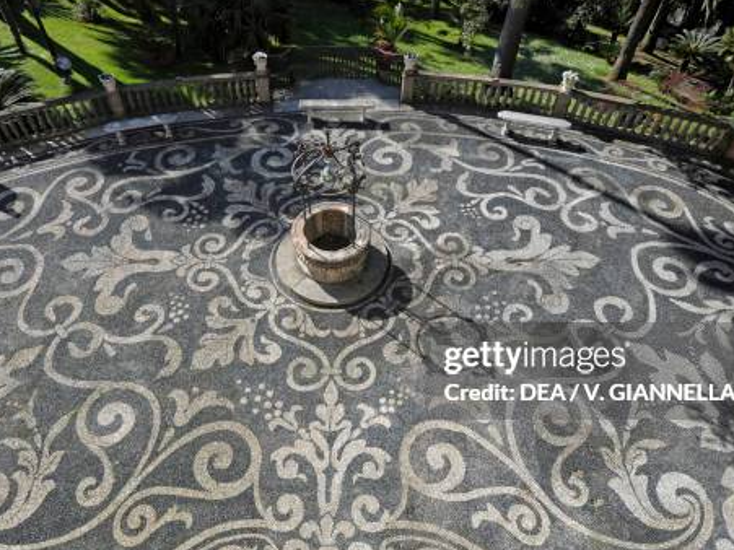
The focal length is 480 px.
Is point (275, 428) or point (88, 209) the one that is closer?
point (275, 428)

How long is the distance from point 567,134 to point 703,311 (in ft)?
22.4

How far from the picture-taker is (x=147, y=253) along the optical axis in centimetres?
1119

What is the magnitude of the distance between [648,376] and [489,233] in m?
4.53

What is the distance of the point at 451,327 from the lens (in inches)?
406

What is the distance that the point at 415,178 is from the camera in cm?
1340

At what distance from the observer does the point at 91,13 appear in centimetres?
2087

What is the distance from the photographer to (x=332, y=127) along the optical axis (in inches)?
590

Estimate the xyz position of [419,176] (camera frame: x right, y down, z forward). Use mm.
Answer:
(1428, -2769, 13451)

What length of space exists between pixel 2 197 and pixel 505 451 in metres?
13.7

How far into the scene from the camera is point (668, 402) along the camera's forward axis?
9449 mm

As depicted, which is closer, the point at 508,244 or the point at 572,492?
the point at 572,492

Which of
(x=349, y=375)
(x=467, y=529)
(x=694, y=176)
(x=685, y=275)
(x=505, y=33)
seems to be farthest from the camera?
(x=505, y=33)

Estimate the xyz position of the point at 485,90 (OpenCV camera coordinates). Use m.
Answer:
(3.79, -5.96, 15.54)

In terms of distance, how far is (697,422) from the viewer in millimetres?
9216

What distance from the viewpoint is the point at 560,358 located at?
32.5 ft

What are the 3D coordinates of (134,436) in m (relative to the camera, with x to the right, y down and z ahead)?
(-4.19, 2.90, 8.43)

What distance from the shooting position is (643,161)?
14.4m

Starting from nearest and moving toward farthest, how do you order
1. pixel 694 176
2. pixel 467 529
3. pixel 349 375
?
pixel 467 529 → pixel 349 375 → pixel 694 176

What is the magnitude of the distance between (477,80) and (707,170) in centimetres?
705

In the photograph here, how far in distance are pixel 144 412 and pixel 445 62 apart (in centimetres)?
2164

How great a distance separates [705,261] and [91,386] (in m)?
13.8

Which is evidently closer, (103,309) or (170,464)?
(170,464)
